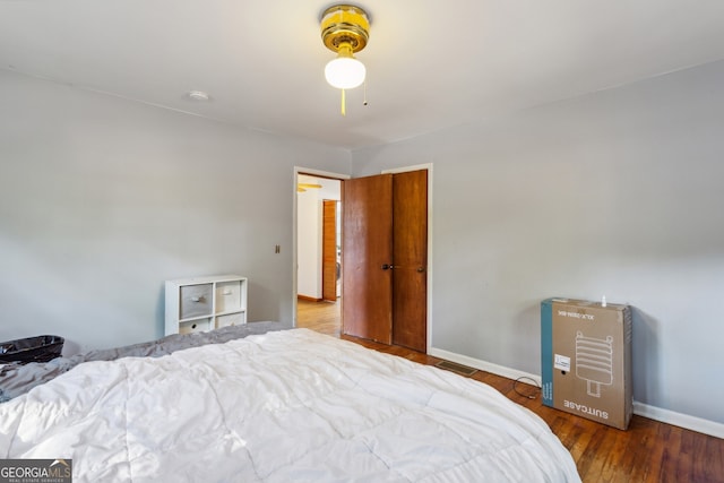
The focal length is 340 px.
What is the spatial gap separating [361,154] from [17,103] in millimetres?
3177

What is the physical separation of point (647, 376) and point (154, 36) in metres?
3.91

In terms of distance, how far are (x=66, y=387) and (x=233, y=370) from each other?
1.82 feet

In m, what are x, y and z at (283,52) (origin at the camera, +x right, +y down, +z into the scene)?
(-0.48, -1.16, 2.09)

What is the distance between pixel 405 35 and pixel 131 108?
232 centimetres

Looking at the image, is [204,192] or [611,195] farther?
[204,192]

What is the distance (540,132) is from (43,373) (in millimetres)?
3584

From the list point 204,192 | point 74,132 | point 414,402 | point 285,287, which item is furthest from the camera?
point 285,287

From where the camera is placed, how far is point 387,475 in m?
0.84

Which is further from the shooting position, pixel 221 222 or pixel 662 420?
pixel 221 222

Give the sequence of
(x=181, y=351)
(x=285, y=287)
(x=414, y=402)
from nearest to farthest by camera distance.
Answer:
(x=414, y=402) < (x=181, y=351) < (x=285, y=287)

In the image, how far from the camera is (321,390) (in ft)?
4.22

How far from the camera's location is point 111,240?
2705 mm

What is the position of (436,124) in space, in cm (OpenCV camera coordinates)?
(76, -120, 348)

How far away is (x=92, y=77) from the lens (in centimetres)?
241

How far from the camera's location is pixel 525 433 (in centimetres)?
103

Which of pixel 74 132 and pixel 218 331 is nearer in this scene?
pixel 218 331

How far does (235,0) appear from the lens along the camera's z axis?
1.64 metres

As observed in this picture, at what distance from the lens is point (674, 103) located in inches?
91.8

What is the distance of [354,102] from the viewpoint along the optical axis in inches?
113

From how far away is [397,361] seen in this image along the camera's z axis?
5.23ft

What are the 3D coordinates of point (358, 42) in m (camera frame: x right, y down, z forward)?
(-0.02, -1.07, 1.82)

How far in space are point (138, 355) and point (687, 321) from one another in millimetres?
3394
